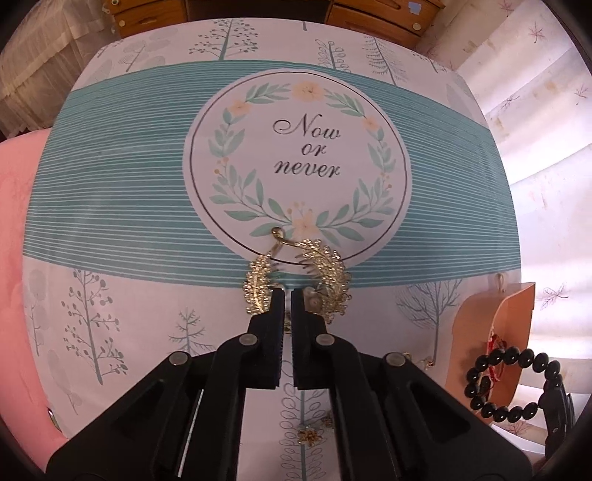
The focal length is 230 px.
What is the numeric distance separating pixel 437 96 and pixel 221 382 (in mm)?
379

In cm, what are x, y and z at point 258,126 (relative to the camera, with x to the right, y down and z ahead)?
(-2.8, -9.2, 18.0)

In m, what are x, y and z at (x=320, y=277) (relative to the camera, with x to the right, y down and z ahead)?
(0.022, 0.032, 0.160)

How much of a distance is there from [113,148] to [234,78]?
0.14 m

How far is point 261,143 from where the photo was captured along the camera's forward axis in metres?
0.18

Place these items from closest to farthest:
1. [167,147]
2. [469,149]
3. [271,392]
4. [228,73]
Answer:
[271,392]
[167,147]
[228,73]
[469,149]

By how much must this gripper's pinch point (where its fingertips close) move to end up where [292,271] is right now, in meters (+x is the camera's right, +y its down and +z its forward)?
(0.002, -0.007, 0.032)

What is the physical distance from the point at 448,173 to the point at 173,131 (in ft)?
0.93

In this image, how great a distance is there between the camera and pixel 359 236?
17.5cm

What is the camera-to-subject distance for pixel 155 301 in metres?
0.14

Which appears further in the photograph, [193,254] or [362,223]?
[362,223]

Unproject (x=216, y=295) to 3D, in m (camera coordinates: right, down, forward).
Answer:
(-0.053, 0.044, 0.152)

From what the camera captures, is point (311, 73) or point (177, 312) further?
point (311, 73)

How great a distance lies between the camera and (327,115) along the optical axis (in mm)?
192

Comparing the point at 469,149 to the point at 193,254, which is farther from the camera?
the point at 469,149

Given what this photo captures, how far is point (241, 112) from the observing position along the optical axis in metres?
0.18

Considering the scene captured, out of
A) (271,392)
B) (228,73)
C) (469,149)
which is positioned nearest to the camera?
(271,392)

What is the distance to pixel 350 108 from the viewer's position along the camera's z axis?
199 mm

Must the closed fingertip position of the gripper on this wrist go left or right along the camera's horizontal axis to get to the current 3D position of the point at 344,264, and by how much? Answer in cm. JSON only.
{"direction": "right", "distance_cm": 4.1}

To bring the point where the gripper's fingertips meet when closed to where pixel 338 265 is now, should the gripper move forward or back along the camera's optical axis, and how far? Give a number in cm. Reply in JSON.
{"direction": "forward", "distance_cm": 2.9}

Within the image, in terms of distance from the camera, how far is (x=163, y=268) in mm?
150

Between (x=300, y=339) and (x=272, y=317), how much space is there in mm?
18

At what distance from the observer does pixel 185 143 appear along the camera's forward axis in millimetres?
169

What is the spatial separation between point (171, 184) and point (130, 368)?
15.9 centimetres

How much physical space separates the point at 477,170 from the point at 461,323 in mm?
196

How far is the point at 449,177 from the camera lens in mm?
204

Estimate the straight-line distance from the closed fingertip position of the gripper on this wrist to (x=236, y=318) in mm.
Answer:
50
